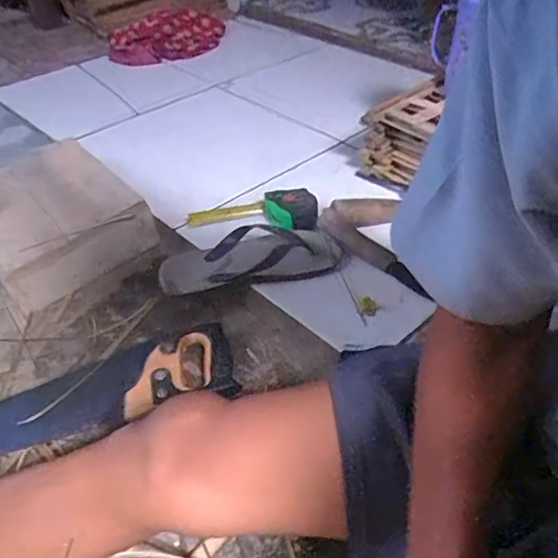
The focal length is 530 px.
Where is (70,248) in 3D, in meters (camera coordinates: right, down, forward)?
(-0.303, -0.044, 0.768)

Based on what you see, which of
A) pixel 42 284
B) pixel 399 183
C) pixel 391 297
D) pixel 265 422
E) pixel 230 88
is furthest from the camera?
pixel 230 88

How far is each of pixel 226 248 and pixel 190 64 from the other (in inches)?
24.46

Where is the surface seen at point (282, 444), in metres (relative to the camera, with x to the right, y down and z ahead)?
(0.003, 0.140, 0.445)

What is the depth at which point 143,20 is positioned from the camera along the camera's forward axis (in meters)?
1.221

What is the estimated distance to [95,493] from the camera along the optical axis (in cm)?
44.6

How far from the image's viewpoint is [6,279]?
0.747 m

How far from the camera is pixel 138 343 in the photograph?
2.304ft

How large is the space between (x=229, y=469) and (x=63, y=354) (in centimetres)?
38.5

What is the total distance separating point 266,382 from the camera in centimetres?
67.4

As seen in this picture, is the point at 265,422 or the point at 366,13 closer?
the point at 265,422

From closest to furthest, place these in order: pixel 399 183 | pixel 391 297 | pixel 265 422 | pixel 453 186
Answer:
pixel 453 186 < pixel 265 422 < pixel 391 297 < pixel 399 183

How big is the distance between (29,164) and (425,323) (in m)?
0.713

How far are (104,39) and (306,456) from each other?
1249mm

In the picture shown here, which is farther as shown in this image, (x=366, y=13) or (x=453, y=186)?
(x=366, y=13)

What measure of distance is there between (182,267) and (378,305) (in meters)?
0.274

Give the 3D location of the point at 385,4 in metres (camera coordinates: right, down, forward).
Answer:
(0.266, -0.685, 1.323)

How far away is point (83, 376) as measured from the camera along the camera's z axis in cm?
64.0

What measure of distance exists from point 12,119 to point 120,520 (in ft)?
3.160

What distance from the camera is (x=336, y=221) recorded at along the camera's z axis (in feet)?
2.600

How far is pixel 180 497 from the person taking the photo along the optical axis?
0.425 meters

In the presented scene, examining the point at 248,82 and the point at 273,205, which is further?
the point at 248,82

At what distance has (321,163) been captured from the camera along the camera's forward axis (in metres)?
0.945
